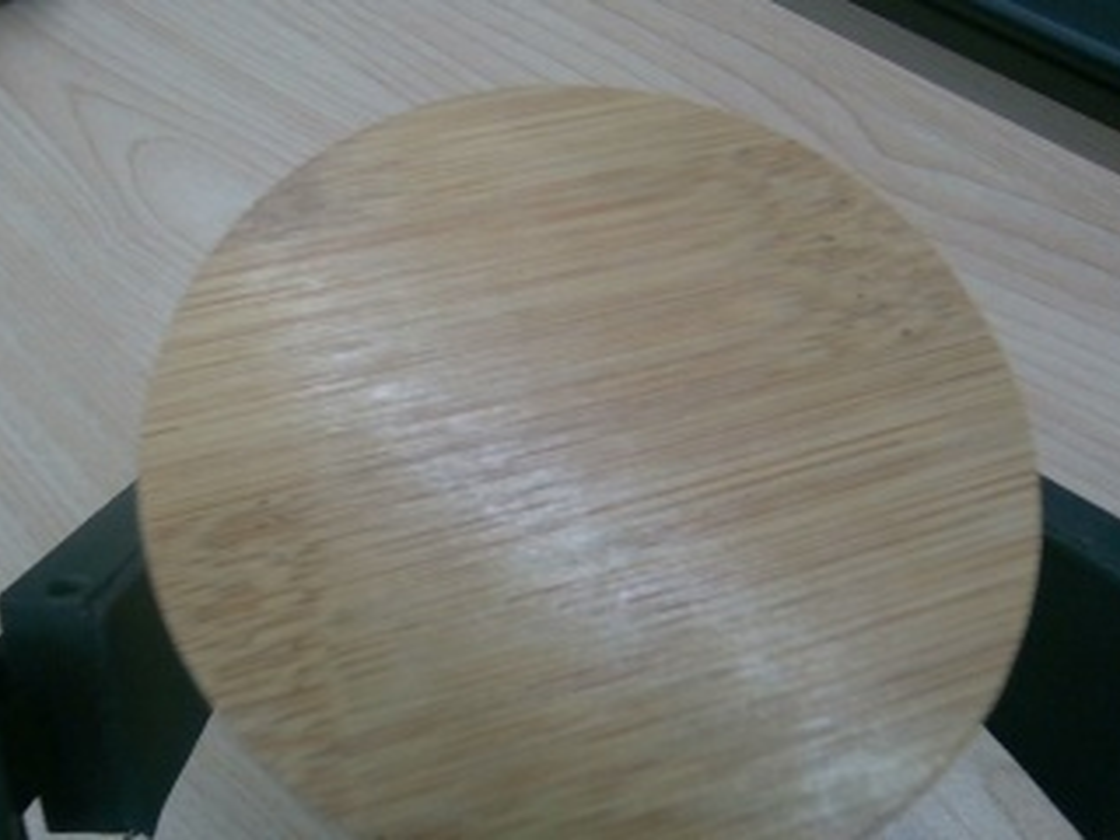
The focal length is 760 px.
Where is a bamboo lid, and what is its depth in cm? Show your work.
Location: (589, 474)
Edges: (141, 463), (1034, 463)
Apparent size = 1034 − 141 = 893 px
Actual size ≈ 6.2 cm
Distance from the camera = focal length × actual size ÷ apparent size = 760 × 6.2 ÷ 893 = 5.3 cm
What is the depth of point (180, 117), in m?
0.198
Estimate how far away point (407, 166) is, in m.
0.069
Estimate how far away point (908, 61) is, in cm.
20.7
